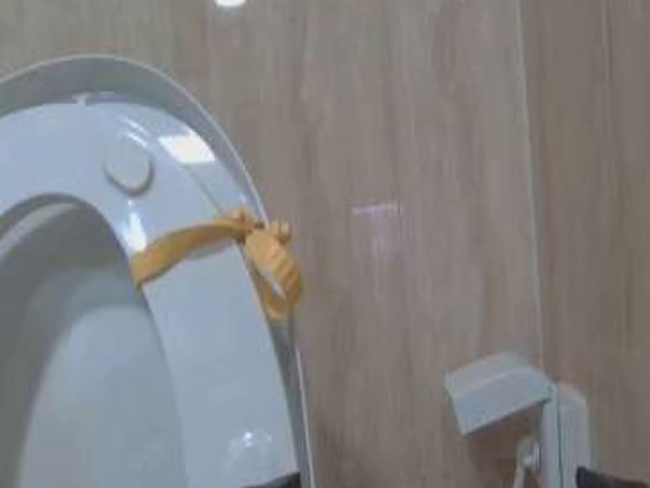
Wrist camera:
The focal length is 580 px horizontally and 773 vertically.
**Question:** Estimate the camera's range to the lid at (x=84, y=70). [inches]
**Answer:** 21.2 inches.

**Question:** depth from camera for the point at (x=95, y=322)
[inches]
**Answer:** 20.0 inches.

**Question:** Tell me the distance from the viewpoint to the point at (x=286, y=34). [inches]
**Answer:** 30.2 inches.

